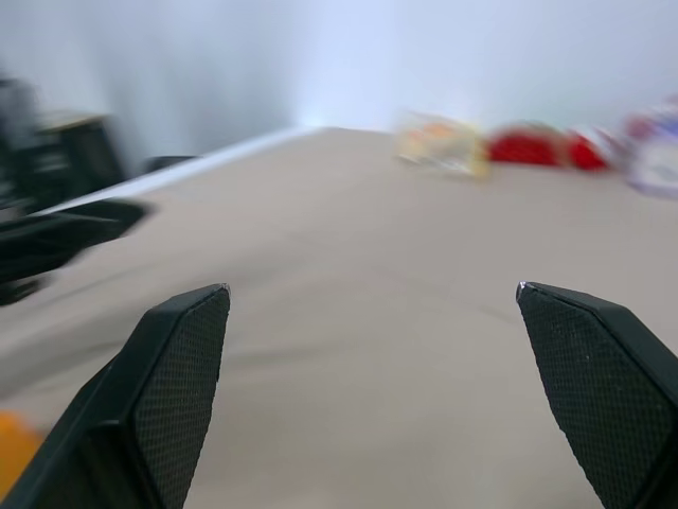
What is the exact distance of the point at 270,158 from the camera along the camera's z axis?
0.823 m

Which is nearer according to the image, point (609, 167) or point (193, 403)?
point (193, 403)

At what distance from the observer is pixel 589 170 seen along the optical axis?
1.713 ft

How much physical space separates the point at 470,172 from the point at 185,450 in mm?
566

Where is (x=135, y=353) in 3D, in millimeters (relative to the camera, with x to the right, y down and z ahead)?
(-32, 16, 66)

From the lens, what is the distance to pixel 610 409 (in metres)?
0.069

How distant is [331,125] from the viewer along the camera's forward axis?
0.921 meters

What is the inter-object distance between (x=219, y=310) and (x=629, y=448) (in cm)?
8.0

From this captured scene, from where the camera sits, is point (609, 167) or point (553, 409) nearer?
point (553, 409)

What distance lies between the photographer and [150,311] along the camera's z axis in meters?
0.077

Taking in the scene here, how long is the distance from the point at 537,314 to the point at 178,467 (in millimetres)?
79

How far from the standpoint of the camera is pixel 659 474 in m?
0.061

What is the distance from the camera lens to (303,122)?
38.02 inches

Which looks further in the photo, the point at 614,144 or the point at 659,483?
the point at 614,144

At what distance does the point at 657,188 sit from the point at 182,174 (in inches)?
29.93

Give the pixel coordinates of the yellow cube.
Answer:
(14, 445)

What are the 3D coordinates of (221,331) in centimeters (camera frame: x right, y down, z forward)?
(-2.6, 1.8, 9.7)

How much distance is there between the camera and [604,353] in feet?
0.230
